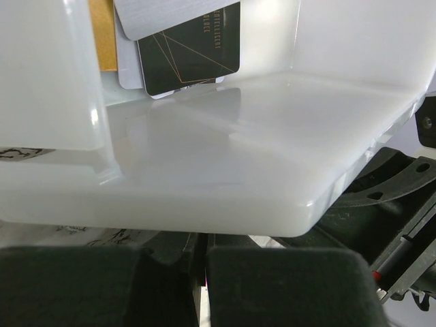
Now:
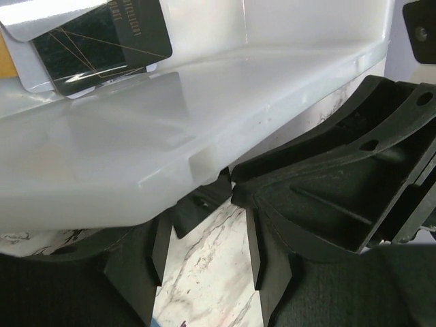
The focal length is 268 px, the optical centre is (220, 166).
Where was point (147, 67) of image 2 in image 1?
[217, 78]
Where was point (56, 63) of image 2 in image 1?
[151, 64]
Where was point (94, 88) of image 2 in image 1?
[173, 91]
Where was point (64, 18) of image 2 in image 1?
[169, 23]
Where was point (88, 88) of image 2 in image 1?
[169, 91]
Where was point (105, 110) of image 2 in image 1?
[207, 118]
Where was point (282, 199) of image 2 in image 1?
hidden
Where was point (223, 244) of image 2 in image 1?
hidden
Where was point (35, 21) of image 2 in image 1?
[145, 23]
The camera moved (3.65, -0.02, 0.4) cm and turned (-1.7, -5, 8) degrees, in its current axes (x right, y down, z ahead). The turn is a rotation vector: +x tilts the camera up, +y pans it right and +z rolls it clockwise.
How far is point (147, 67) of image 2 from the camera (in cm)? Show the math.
Match in image 1: (217, 78)
Lens distortion: small
Corrected for the turn = (217, 78) rotated by (1.7, 5, -8) degrees = (228, 69)
Shift in x = 228 - 147 = 81 px
Pixels from centre = 228 - 220 = 8 px
Depth = (focal length * move right - pixels from centre * move ahead) / shift = (268 * 3.65 - 8 * 0.4) / 81 = (978.2 - 3.2) / 81 = 975 / 81 = 12.0 cm
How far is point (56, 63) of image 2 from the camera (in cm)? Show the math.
Match in image 1: (151, 64)
Lens distortion: small
Corrected for the turn = (151, 64) rotated by (1.7, 5, -8) degrees = (161, 66)
Shift in x = 161 - 56 = 105 px
Pixels from centre = 161 - 220 = -59 px
Depth = (focal length * move right - pixels from centre * move ahead) / shift = (268 * 3.65 - (-59) * 0.4) / 105 = (978.2 - (-23.6)) / 105 = 1001.8 / 105 = 9.5 cm
